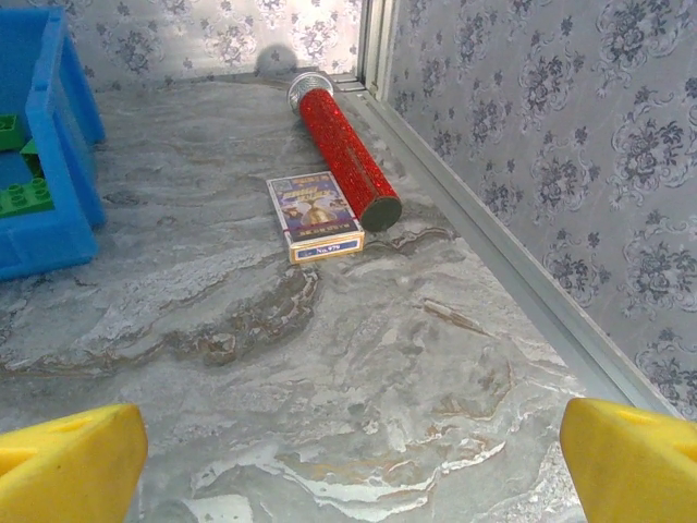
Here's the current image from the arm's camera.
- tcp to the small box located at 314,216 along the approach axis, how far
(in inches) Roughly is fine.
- 10 inches
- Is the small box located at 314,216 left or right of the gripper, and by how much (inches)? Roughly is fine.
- Left: 1 inch
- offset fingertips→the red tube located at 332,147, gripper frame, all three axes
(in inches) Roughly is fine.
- Left: 1 inch, then up: 0 inches, then forward: 13 inches
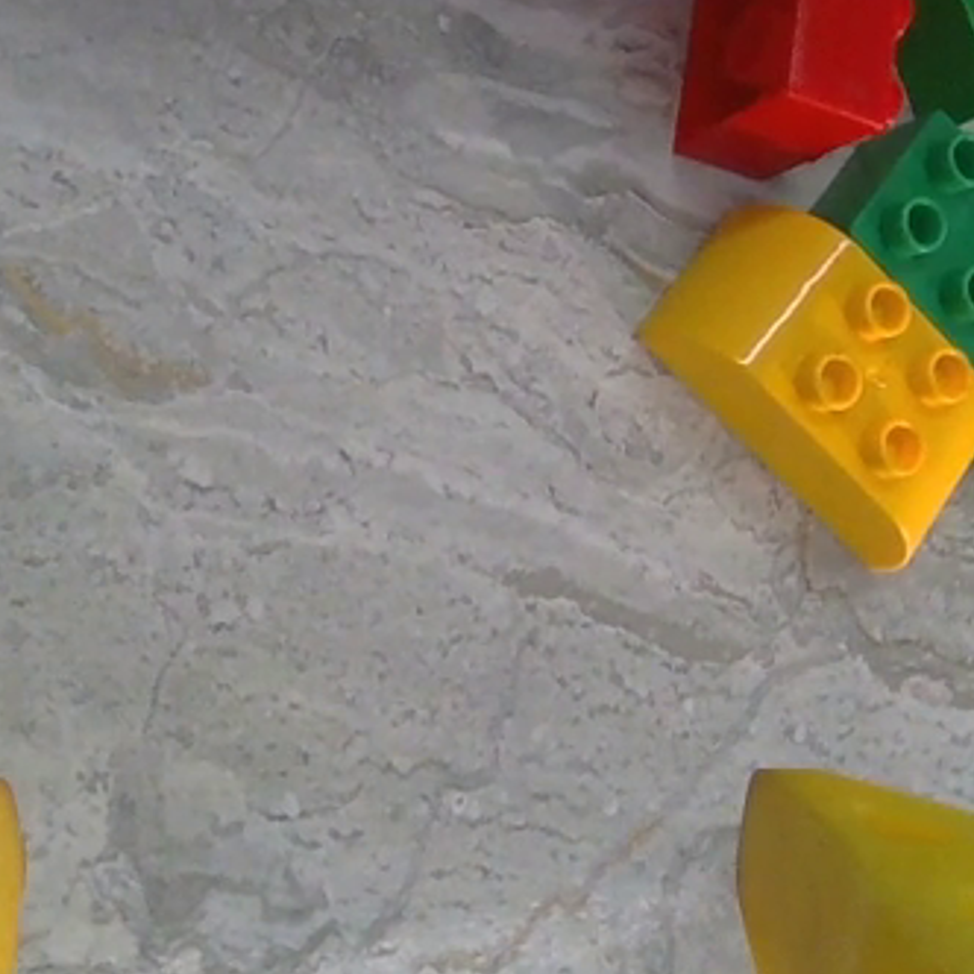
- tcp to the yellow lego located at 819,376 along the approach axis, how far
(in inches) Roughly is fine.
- 4 inches
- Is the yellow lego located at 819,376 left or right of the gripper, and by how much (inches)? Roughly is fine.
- Right: 3 inches
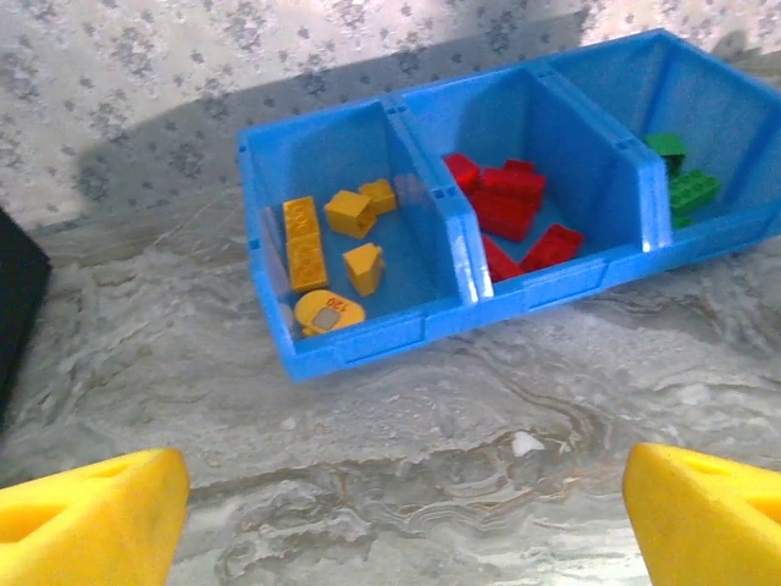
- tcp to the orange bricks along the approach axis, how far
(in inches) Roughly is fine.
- 15 inches
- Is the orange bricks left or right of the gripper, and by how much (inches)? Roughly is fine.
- Left: 4 inches
